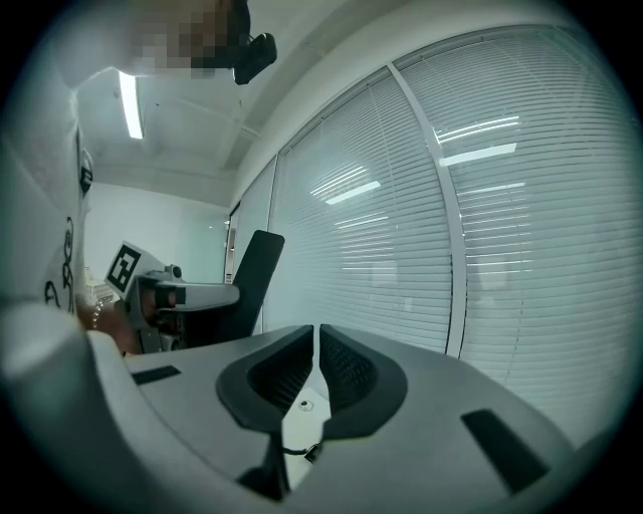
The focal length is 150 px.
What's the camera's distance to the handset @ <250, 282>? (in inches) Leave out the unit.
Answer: 6.7
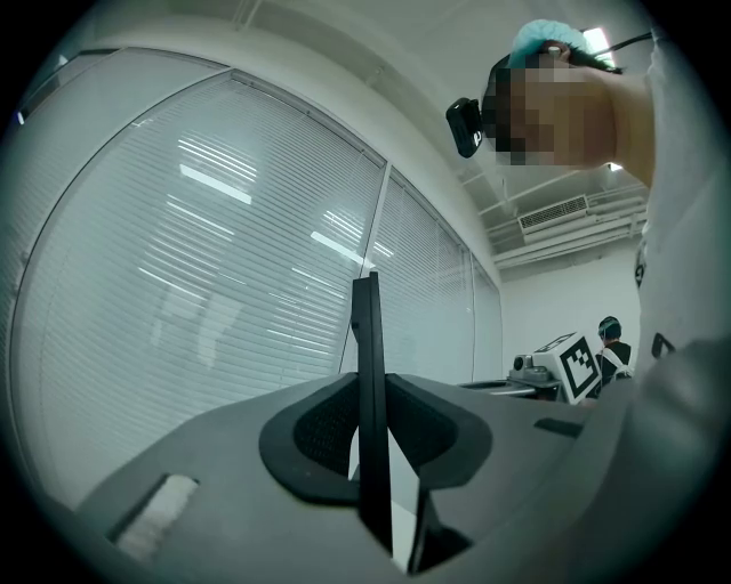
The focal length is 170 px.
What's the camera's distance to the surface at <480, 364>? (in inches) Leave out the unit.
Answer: 45.6
